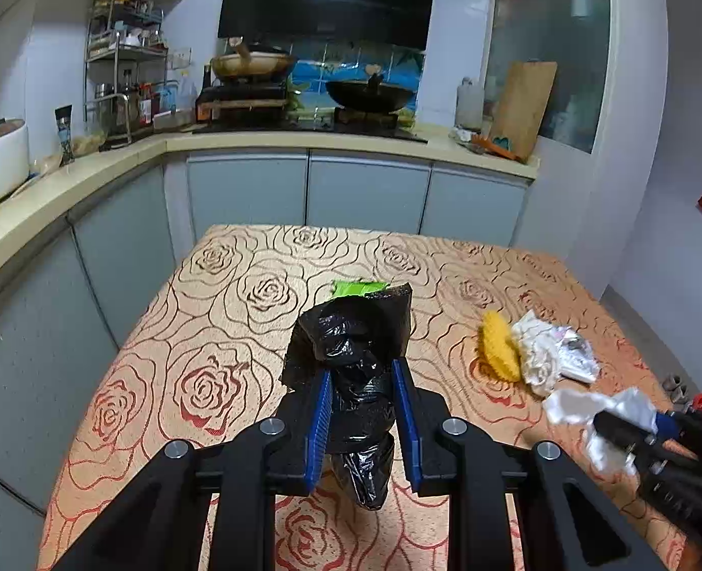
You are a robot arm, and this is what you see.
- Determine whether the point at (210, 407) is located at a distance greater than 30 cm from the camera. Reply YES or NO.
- NO
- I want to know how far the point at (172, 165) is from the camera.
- 77.0 cm
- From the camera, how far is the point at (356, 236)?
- 49.2 cm
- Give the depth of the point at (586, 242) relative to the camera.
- 74.6 cm
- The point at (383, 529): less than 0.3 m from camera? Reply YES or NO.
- YES
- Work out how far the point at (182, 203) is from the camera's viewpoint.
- 84.2 cm
